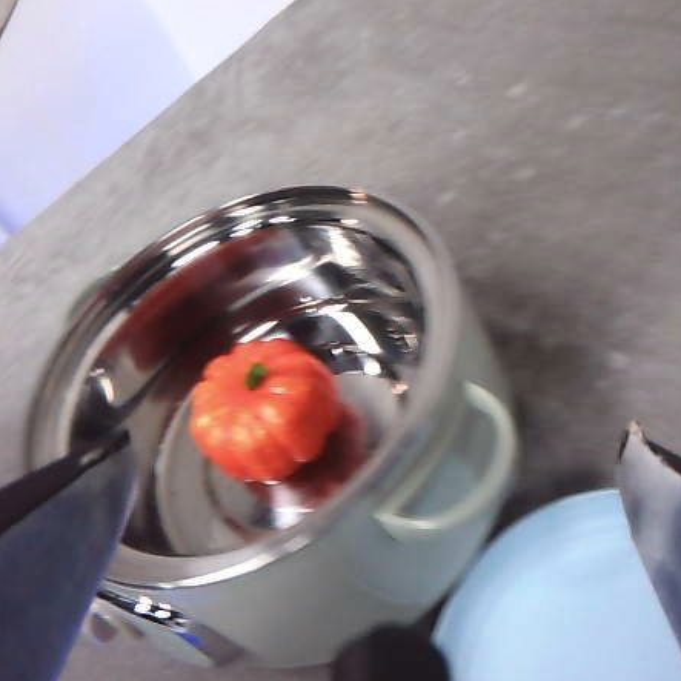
**If every pixel's x were replaced by width minus x, which side would the blue plate at [557, 607] land on, right or left?
A: right
B: left**
B

**Would nudging the pumpkin a little to the left in the camera's view make the gap between the pumpkin and the gripper larger or smaller?
A: smaller
B: larger**
B

